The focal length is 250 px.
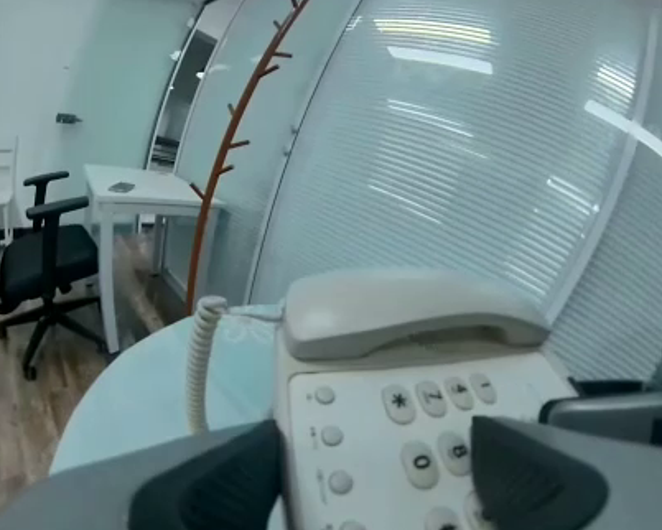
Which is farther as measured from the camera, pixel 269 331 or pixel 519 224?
pixel 519 224

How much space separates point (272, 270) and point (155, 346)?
760 mm

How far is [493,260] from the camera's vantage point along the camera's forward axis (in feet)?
2.067

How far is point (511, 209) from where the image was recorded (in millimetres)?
598

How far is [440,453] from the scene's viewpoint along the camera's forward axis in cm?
7.1

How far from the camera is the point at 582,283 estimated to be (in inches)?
19.14

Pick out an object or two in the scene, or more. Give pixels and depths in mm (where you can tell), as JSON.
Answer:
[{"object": "coiled cord", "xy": [198, 361]}, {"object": "keypad", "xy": [433, 451], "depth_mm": 72}, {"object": "coat stand", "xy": [229, 139], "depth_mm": 911}, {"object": "telephone", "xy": [409, 410], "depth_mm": 84}, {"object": "white desk", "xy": [137, 193]}]

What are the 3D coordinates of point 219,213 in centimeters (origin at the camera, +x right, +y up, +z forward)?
(-59.3, 28.5, 130.7)

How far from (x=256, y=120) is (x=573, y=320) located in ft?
4.902

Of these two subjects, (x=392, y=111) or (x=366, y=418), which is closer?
(x=366, y=418)

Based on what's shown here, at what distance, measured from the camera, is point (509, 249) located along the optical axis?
0.604 metres

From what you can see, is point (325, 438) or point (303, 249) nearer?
point (325, 438)

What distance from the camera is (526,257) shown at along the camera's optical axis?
0.577 metres

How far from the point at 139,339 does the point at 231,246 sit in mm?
702

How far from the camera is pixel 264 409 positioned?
1.078 feet

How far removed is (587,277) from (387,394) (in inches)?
30.63

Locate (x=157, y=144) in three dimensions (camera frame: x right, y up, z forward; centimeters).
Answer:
(-182.0, 130.3, 231.3)

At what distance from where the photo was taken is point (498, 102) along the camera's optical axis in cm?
59.7
